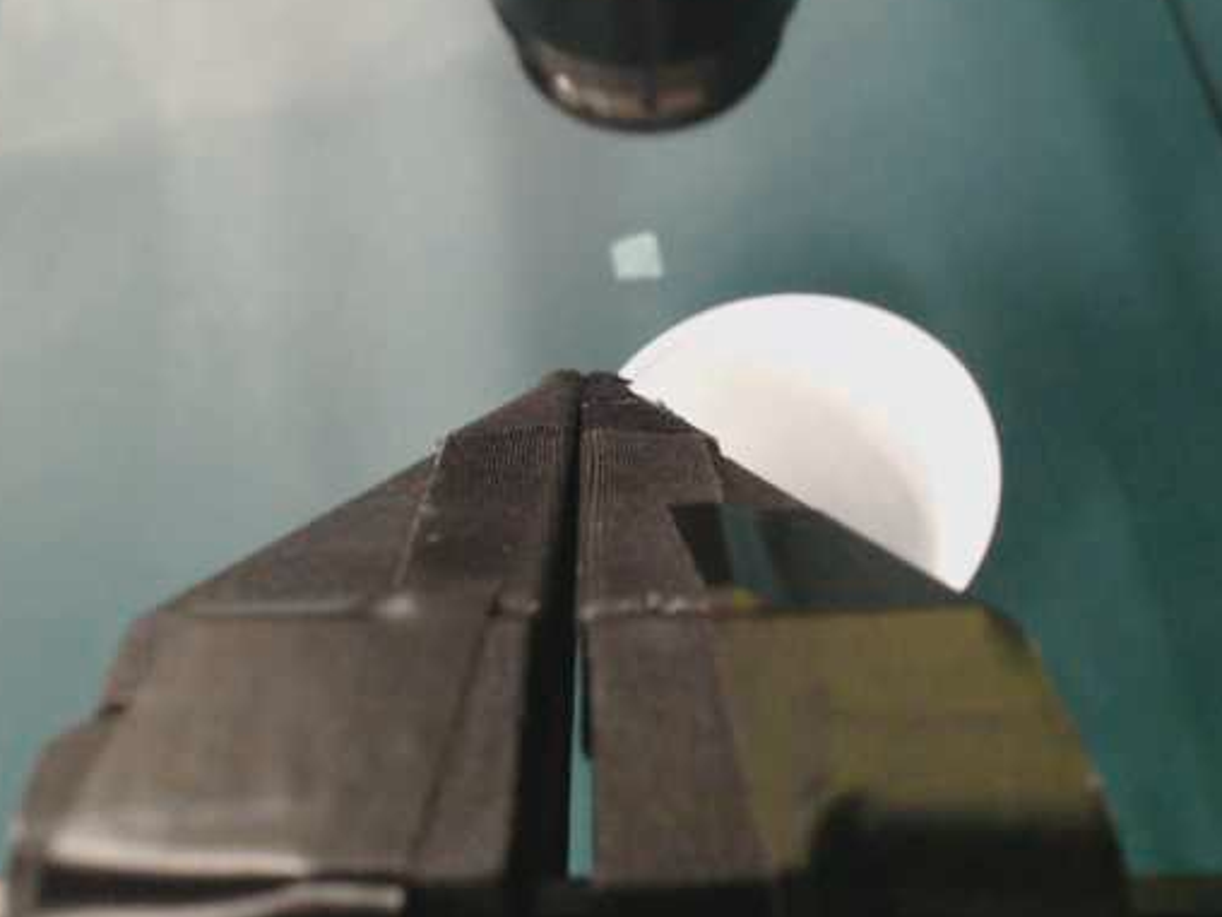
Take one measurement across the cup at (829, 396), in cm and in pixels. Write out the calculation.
True size ≈ 7.2 cm
Opposite edges: (691, 317), (998, 493)
Apparent size = √((998 - 691)² + (493 - 317)²) = 354 px
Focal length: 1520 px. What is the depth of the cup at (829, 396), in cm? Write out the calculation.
Distance = focal length · true size / apparent size = 1520 · 7.2 / 354 = 30.9 cm
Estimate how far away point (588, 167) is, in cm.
40.9
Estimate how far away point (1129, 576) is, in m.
0.334
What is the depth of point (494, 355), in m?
0.386
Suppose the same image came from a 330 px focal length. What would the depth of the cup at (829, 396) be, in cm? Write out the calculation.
Distance = focal length · true size / apparent size = 330 · 7.2 / 354 = 6.7 cm
